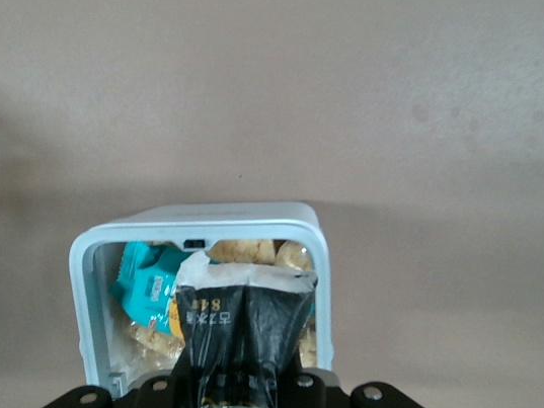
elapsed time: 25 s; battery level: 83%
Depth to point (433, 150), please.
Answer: The camera is 312 mm from point (433, 150).
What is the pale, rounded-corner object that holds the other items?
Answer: A plastic container
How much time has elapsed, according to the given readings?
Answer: The elapsed time is 25 s.
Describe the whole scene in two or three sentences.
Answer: A pale plastic container filled with wrapped snack packets sits on a plain beige-grey surface. A black packet with a whitish top edge is at the front, with a teal packet and clear-wrapped tan items behind it. Dark gripper parts with round screws reach in from the bottom edge.
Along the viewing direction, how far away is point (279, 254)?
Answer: 262 mm.
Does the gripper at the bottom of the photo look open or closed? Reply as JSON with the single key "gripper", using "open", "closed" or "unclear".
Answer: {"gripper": "unclear"}
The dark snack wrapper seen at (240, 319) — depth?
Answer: Estimated at 120 mm.
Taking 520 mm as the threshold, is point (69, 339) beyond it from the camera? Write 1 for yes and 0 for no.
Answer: 0
